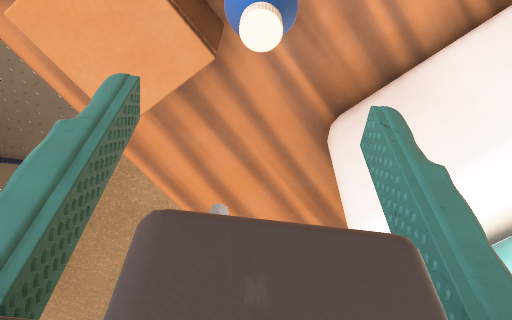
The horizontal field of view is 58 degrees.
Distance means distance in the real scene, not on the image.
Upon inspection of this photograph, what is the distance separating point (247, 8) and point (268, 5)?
0.014 meters

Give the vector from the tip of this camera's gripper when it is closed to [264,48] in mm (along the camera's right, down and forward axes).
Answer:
(6, -49, 110)

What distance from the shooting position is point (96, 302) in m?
1.807

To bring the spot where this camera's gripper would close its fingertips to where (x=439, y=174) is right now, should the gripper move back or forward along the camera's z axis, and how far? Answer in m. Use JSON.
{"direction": "back", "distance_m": 0.039}

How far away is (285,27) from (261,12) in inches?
2.10

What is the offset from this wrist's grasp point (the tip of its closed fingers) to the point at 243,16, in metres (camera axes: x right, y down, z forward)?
(-0.007, -0.066, 0.103)

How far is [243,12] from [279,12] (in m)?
0.022

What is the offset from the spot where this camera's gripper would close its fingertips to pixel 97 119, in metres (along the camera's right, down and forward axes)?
(-0.043, 0.006, -0.038)

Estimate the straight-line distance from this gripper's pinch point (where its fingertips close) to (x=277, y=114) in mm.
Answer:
357

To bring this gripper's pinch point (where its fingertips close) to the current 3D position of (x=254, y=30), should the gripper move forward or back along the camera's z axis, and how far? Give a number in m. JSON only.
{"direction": "forward", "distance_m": 0.104}

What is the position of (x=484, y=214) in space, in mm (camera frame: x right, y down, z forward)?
(156, 37, 318)

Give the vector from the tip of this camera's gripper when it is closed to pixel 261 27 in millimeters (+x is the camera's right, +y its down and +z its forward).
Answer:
(4, -60, 103)

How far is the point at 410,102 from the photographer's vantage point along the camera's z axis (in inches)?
16.80

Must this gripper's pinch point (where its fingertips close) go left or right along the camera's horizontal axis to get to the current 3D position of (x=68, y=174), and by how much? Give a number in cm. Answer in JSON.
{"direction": "left", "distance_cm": 4.3}

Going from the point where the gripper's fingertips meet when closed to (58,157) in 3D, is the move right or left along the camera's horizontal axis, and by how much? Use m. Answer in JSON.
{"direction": "left", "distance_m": 0.046}

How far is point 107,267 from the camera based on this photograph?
1709 mm

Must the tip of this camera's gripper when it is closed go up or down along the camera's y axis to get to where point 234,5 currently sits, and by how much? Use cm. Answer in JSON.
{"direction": "up", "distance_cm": 8.4}

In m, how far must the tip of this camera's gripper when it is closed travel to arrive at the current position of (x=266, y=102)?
0.350

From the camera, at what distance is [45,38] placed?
0.375 metres

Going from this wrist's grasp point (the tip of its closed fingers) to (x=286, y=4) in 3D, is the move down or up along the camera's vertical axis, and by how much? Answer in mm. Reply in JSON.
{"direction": "up", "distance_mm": 84}
